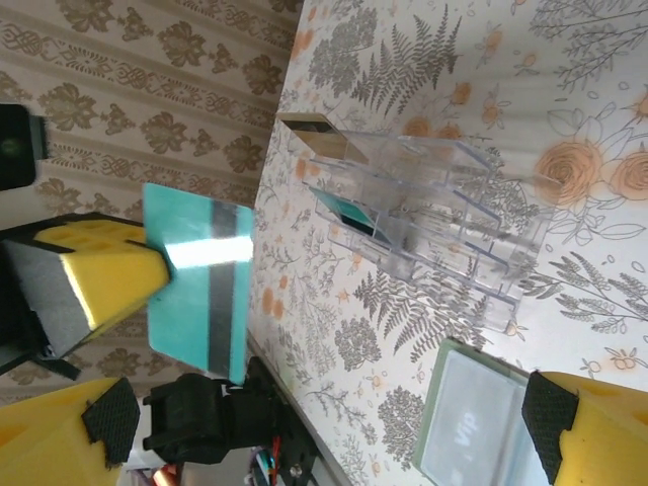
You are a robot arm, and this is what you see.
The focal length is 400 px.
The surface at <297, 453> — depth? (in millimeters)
About 439mm.

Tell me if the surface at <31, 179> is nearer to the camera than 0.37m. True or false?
True.

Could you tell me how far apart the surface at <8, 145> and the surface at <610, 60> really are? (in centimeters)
About 33cm.

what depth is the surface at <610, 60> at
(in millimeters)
About 227mm.

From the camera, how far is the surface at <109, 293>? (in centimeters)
About 17cm.

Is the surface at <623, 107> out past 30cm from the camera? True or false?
False.

